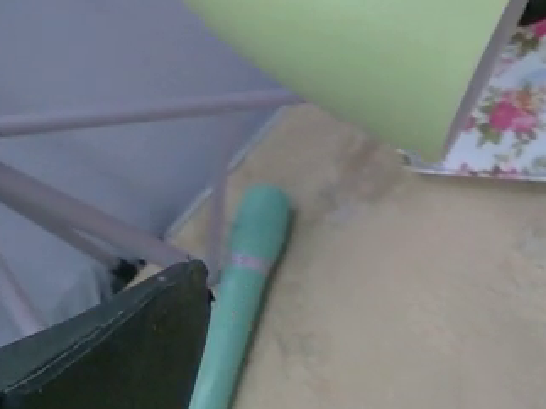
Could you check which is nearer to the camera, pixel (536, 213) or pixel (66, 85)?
pixel (536, 213)
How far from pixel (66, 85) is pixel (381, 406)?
0.404 m
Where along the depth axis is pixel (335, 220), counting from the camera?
0.581 m
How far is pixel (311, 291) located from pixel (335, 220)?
0.059 m
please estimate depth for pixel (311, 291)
0.566 m
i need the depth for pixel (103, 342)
0.108 m
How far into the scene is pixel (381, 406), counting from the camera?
0.472 m
